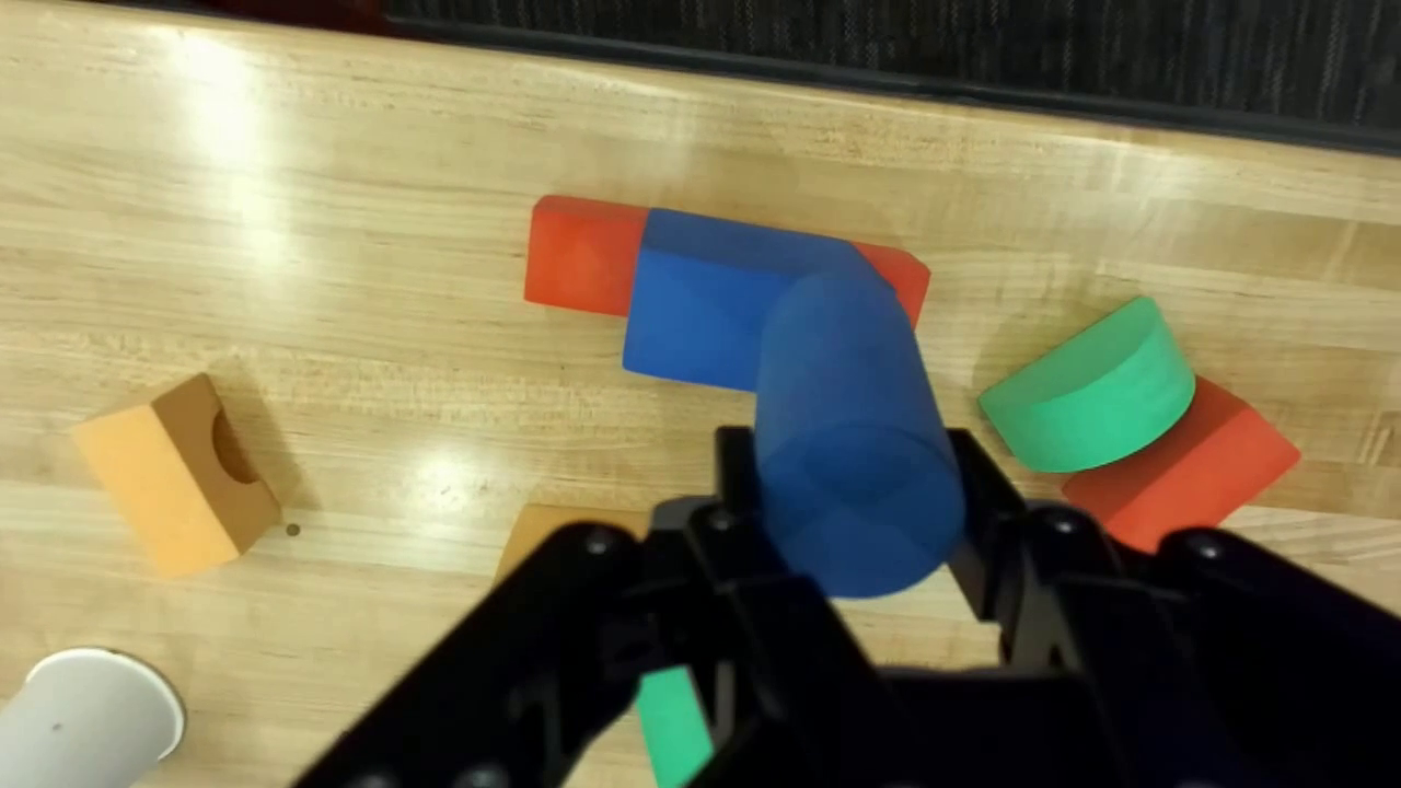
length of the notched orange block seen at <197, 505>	7.7 centimeters.
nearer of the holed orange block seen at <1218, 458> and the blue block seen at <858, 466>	The blue block.
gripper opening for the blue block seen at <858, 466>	3.4 centimeters.
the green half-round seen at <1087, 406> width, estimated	5.2 centimeters.
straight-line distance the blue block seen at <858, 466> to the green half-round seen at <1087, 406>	21.2 centimeters.
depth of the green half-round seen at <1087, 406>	31.3 centimeters.
